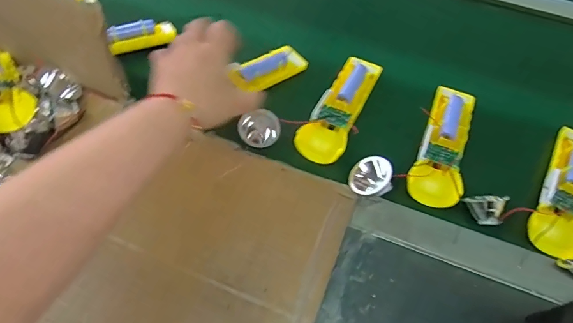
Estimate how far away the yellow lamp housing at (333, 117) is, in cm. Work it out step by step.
Opposite edges: (359, 58), (311, 161)
True size ≈ 13.1 cm
Size in the image = sqrt((359 - 311)^2 + (161 - 58)^2) = 114 px
Focal length ≈ 390 px
Distance = focal length * true size / size in the image = 390 * 13.1 / 114 = 44.8 cm
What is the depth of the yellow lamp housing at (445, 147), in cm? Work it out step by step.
Opposite edges: (465, 93), (427, 206)
True size ≈ 13.0 cm
Size in the image = sqrt((465 - 427)^2 + (206 - 93)^2) = 119 px
Distance = focal length * true size / size in the image = 390 * 13.0 / 119 = 42.6 cm
